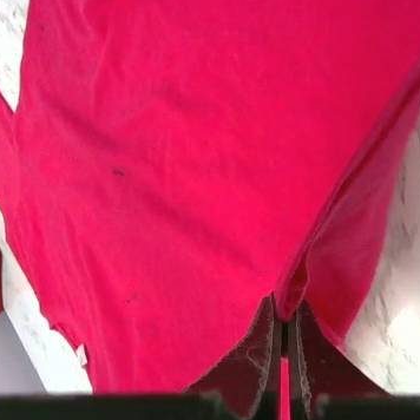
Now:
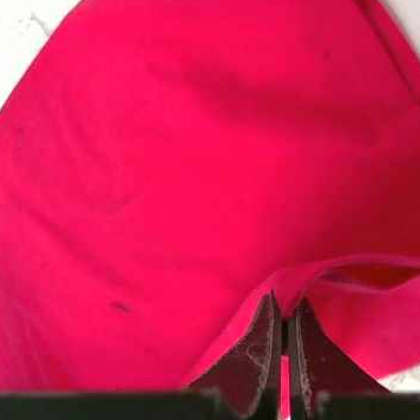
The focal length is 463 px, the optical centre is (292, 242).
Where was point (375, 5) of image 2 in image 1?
out of view
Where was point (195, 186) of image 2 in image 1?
[183, 122]
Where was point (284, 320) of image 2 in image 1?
on the gripper
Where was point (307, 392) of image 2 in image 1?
on the gripper
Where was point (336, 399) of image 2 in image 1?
on the gripper
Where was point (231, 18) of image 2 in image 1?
out of view
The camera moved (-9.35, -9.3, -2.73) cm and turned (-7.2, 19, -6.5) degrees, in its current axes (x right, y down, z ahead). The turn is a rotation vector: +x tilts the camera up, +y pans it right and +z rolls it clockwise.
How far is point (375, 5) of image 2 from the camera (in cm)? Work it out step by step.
Same point in image 1: out of view, so can't triangulate
Estimated depth ≈ 20.1 cm
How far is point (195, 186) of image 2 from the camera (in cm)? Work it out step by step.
Same point in image 1: (183, 122)
Lens distortion: small
Corrected for the turn = (183, 122) rotated by (7.2, -19, 6.5) degrees = (12, 10)
Shift in x = 12 − 195 = -183 px
Pixels from centre = 12 − 292 = -280 px
Depth = (focal length × move right − pixels from centre × move ahead) / shift = (463 × (-9.35) − (-280) × (-2.73)) / (-183) = (-4329.05 − 764.4) / (-183) = -5093.45 / (-183) = 27.8 cm
